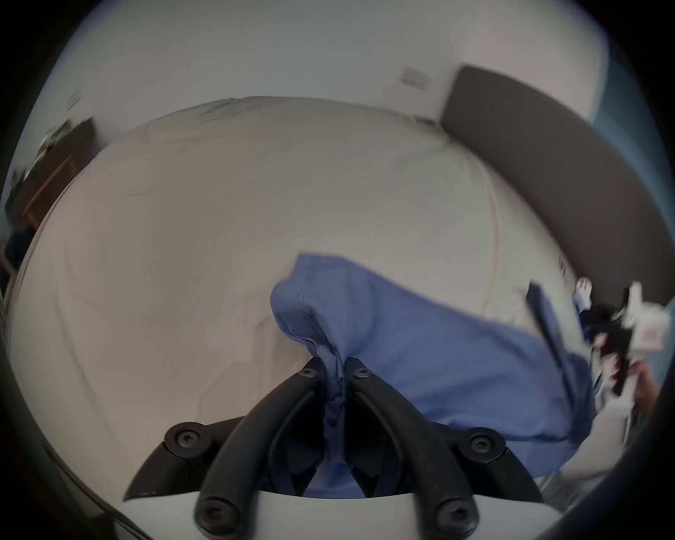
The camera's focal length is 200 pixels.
I'd like the distance from the camera to the point at <215, 232>. No need to be exact. Reply in plain English.
=> It's roughly 21 centimetres from the lens.
how far is it the point at <215, 232> to the point at <367, 243>
No need to be exact. Reply in plain English.
=> Roughly 19 centimetres in a straight line.
Please determine how far apart the point at <281, 341> and the point at <177, 165> are. No need to be exact. Reply in plain English.
=> It comes to 41 centimetres.
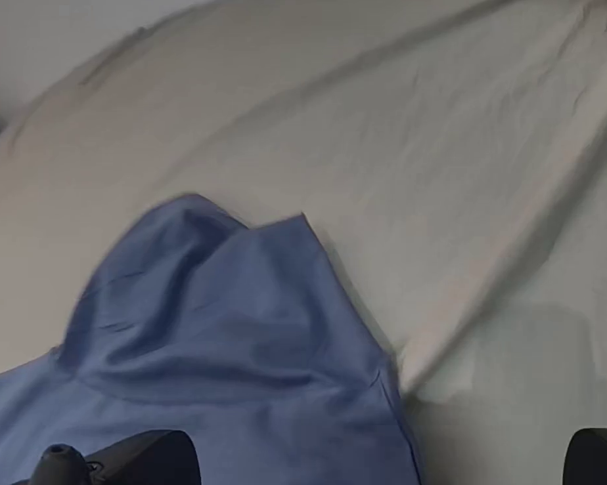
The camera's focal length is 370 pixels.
I'd like the distance from the camera to the point at <171, 224>. No need to be exact. Reply in plain English.
=> It's roughly 24 centimetres from the lens.
how far is it the point at <361, 183> to the point at <257, 472>
No need to be exact. Reply in plain English.
=> Roughly 16 centimetres in a straight line.
Please determine how far apart the point at <510, 341> and the point at <101, 13> are. No need to be exact. Reply in plain English.
=> It comes to 133 centimetres.
